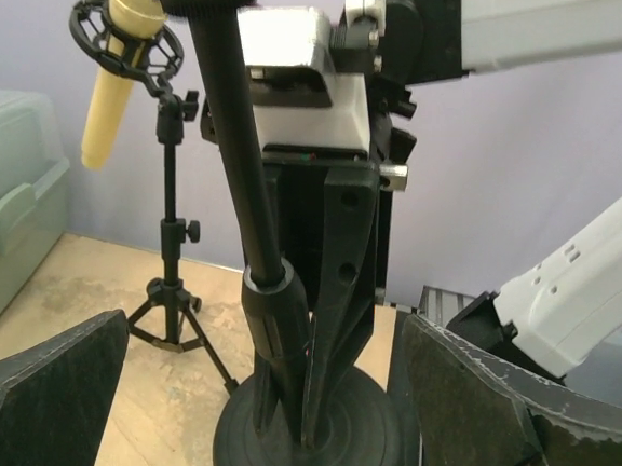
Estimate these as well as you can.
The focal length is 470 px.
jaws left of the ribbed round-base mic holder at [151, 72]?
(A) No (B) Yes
(A) No
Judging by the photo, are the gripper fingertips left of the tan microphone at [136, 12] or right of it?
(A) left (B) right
(B) right
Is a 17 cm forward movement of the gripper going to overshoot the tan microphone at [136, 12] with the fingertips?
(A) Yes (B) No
(B) No
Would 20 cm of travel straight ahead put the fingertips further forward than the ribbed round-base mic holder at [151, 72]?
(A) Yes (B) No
(B) No
